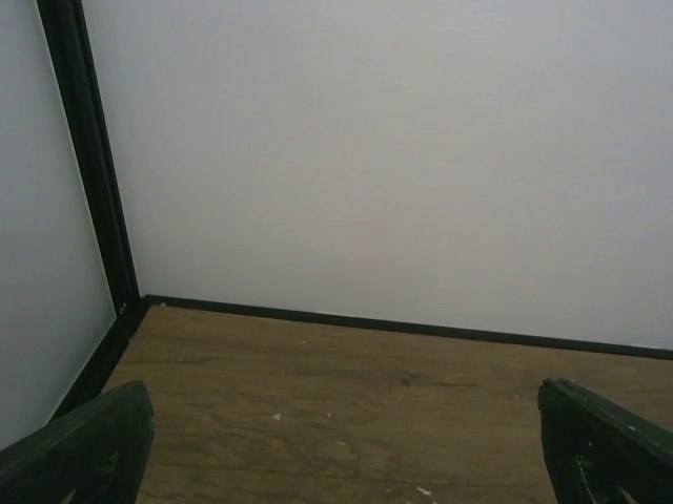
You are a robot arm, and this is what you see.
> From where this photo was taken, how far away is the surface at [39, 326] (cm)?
46.5
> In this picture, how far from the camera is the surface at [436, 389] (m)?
0.559
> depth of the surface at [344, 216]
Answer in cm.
57.2
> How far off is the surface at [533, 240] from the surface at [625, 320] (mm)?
241
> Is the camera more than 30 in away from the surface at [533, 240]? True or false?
False
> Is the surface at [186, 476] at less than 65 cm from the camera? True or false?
True
